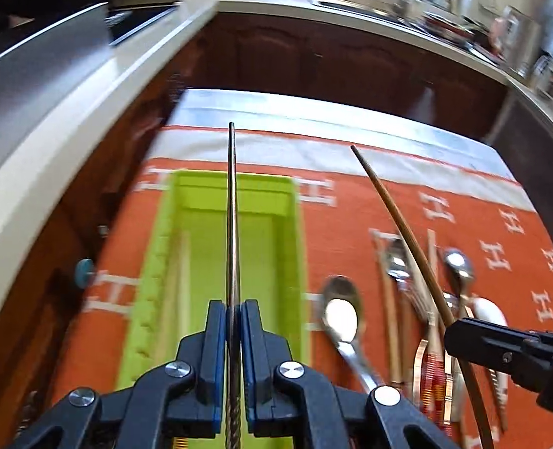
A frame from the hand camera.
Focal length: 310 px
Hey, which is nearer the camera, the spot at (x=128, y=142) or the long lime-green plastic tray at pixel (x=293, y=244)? The long lime-green plastic tray at pixel (x=293, y=244).
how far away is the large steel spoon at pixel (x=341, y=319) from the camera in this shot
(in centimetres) Approximately 24.9 cm.
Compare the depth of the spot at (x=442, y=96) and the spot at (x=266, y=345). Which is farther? The spot at (x=442, y=96).
